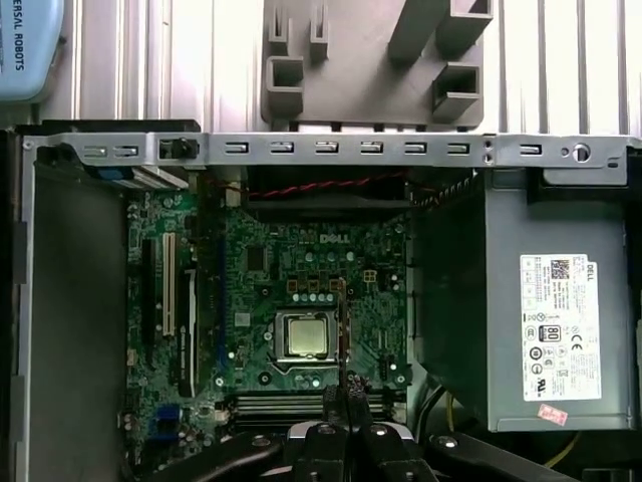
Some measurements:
What's the overall length of the white printed label?
[A] 11.8 centimetres [B] 3.2 centimetres [C] 5.0 centimetres [D] 7.7 centimetres
-> [D]
Is the white printed label small enough across to fit a 6 centimetres opening?
[A] No [B] Yes
-> [B]
Find the distance between the white printed label and the camera.
[A] 14.3 centimetres [B] 21.2 centimetres
-> [B]
I need the actual distance from the processor socket at (304, 330) to the white printed label at (560, 313), not the on-screen one.
[A] 19.7 centimetres [B] 27.6 centimetres [C] 38.7 centimetres
-> [A]
distance camera the processor socket
[A] 52.5 centimetres [B] 14.6 centimetres [C] 22.4 centimetres [D] 34.3 centimetres
-> [D]
